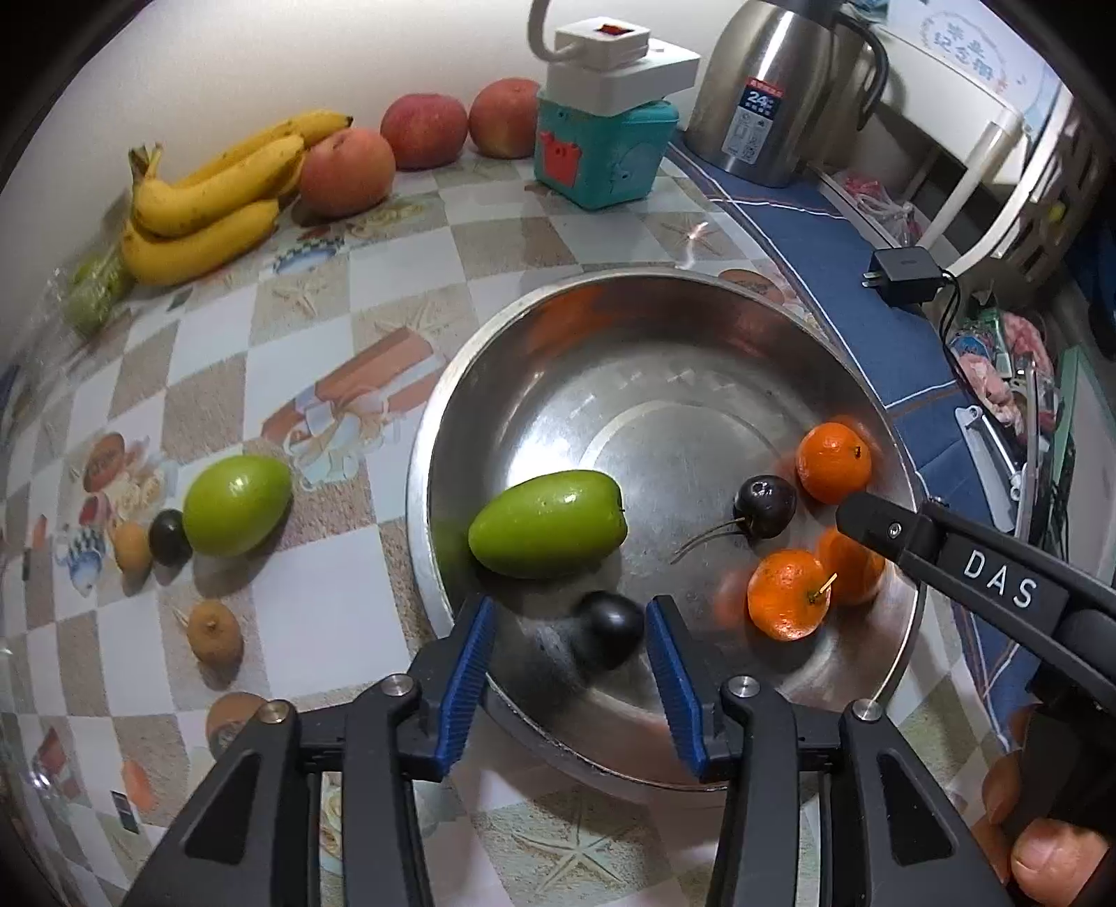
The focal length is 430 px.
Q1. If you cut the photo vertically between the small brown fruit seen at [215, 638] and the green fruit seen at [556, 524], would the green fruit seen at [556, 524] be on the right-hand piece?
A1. yes

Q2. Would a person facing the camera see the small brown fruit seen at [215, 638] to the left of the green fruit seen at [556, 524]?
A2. no

